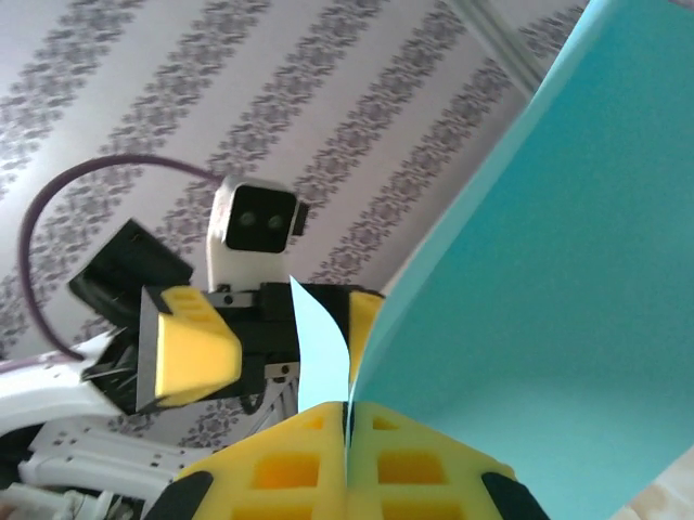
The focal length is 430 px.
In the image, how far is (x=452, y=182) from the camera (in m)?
0.826

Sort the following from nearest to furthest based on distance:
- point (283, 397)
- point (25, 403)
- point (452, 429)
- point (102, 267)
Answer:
1. point (452, 429)
2. point (102, 267)
3. point (25, 403)
4. point (283, 397)

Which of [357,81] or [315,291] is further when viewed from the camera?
[357,81]

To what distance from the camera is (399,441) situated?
0.073m

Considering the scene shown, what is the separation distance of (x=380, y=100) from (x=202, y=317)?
0.656 metres

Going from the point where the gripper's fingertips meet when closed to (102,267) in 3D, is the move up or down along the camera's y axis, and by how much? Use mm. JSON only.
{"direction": "up", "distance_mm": 34}

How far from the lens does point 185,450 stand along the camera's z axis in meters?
0.497

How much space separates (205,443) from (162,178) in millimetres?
514

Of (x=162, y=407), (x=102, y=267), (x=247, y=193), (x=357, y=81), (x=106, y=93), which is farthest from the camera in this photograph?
(x=357, y=81)

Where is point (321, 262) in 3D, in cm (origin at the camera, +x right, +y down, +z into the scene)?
(-4.8, -0.4, 80.1)

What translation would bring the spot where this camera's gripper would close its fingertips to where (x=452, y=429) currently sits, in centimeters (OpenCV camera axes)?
(3.3, 1.7, 4.2)

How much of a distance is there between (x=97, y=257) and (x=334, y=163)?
0.535 meters

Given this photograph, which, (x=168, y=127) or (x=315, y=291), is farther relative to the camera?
(x=168, y=127)

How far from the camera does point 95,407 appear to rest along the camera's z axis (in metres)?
0.361

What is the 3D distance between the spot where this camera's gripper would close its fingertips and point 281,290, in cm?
18.4

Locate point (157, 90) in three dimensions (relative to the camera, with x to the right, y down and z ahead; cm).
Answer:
(-29.7, -27.3, 66.3)

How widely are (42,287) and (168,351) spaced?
26.41 inches

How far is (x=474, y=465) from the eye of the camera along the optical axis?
2.57 inches

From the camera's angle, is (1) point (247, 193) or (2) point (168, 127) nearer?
(1) point (247, 193)

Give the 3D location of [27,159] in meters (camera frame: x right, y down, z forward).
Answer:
(-0.488, -0.160, 0.644)

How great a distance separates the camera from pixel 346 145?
0.759 meters

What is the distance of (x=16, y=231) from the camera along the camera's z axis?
2.181ft

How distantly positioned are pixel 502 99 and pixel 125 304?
0.765m

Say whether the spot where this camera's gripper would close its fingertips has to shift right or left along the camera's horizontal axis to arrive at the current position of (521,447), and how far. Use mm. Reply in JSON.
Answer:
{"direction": "right", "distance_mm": 58}

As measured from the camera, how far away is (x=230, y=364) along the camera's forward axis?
175 millimetres

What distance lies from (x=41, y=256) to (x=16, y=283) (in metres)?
0.061

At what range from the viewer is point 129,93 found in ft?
2.147
